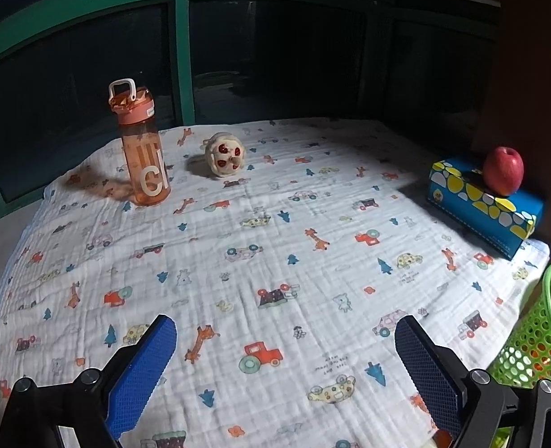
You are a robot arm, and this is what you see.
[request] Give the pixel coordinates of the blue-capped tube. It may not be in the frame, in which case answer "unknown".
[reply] unknown
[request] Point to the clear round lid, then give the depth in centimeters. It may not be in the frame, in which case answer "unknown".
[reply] unknown
